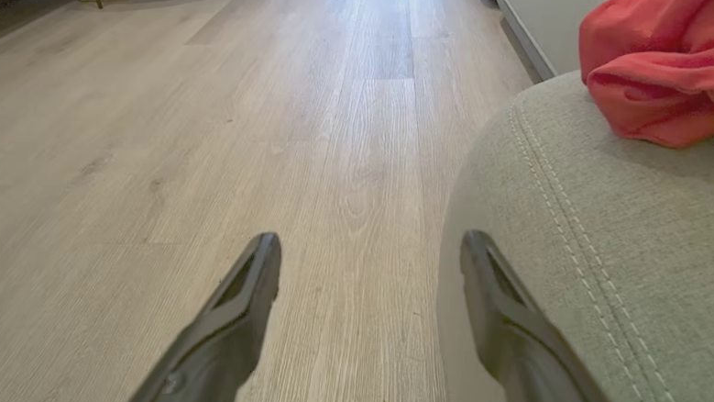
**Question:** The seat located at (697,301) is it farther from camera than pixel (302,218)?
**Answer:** no

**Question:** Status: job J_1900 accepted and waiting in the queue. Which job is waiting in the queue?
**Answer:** Job J_1900 is waiting in the queue.

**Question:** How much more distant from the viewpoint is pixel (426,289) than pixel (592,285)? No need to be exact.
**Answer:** 44 centimeters more distance.

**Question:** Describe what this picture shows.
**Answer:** A two-fingered gripper is held above a pale wood-look floor, beside a grey-green upholstered piece of furniture with a crumpled red cloth on top.

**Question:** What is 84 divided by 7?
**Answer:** 84 divided by 7 is 12.

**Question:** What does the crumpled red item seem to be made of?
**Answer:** It seems to be made of fabric.

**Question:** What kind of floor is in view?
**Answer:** It is a light floor of wood-look planks.

